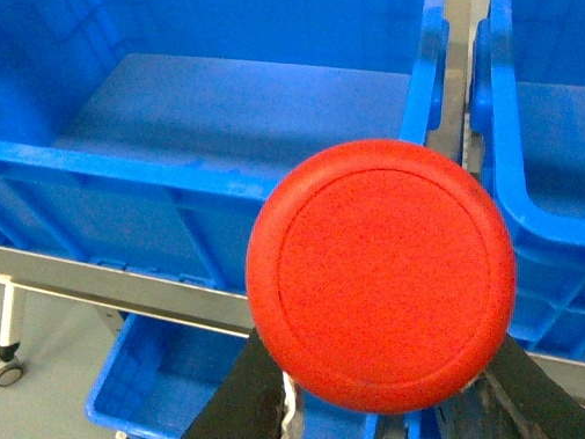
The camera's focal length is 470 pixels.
- Width across the red button seen at (x=380, y=276), please. In cm, please.
= 3.6
- Nearer to camera: the castor seen at (x=5, y=373), or the red button seen at (x=380, y=276)?
= red button
- Checking: how far is the red button seen at (x=380, y=276) from the castor seen at (x=5, y=373), in cm?
= 131.7
